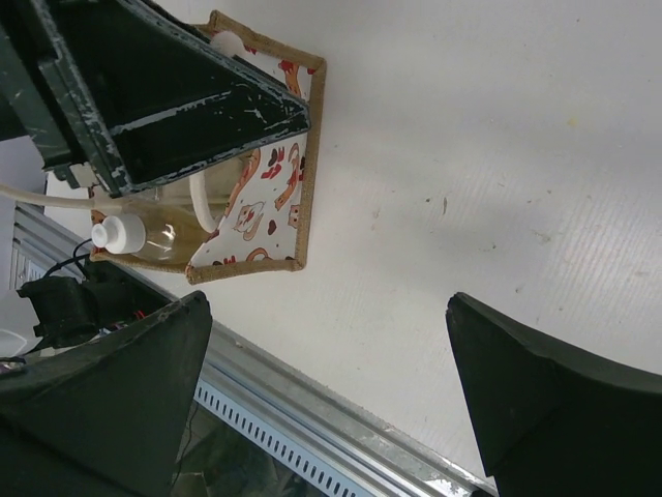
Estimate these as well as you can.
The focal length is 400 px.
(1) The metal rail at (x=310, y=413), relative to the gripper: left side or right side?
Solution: left
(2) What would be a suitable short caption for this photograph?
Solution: Gripper view of a workspace with a fabric-lined container
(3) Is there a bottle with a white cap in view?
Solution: Yes, a bottle with a white cap is visible.
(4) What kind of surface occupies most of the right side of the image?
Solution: A white, slightly marked flat surface
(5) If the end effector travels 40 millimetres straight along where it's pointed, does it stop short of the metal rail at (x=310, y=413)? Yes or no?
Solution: yes
